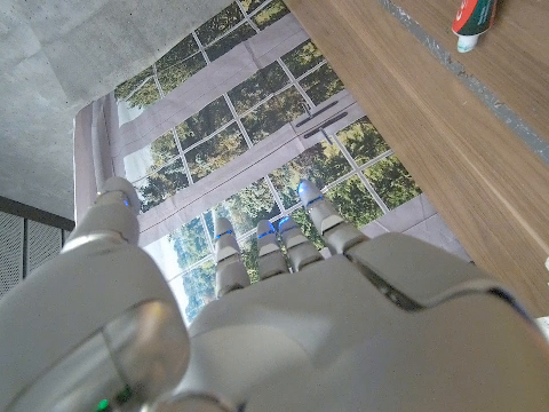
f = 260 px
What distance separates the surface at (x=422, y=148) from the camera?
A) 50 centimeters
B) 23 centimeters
A) 50 centimeters
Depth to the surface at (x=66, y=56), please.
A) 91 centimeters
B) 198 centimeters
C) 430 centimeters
A) 91 centimeters
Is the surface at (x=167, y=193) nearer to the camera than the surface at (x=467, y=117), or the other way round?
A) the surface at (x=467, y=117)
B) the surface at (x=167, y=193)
A) the surface at (x=467, y=117)
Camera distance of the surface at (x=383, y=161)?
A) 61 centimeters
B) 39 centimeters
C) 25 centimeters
A) 61 centimeters
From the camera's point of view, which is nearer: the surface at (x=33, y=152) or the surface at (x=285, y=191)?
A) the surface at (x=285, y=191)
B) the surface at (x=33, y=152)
A) the surface at (x=285, y=191)
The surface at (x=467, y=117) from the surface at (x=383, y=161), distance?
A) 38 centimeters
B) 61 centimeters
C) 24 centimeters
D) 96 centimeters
C) 24 centimeters
